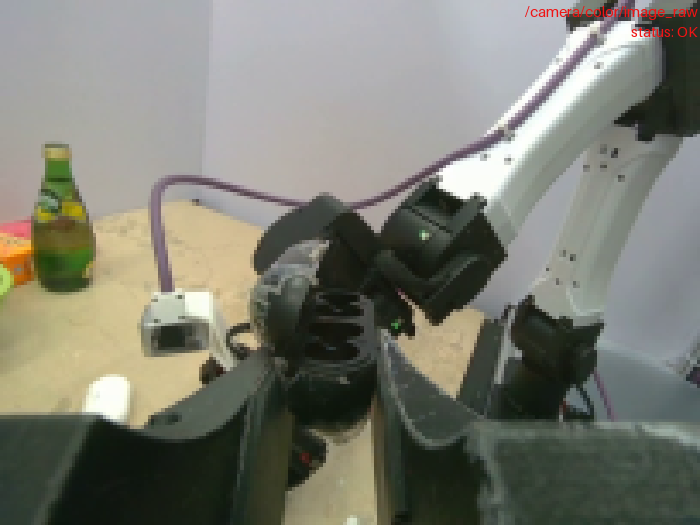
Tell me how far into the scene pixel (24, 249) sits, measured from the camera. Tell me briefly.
Maybe 21.3in.
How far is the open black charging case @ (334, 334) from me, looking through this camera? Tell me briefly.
About 5.1in.
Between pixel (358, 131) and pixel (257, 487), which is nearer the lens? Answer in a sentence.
Pixel (257, 487) is closer to the camera.
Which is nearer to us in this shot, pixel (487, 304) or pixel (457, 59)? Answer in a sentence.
It looks like pixel (457, 59) is nearer.
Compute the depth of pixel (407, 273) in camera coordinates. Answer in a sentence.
It's 10.9in away.
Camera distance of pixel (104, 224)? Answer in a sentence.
It's 29.9in away.
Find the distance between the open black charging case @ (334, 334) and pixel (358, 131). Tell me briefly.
Close to 28.8in.
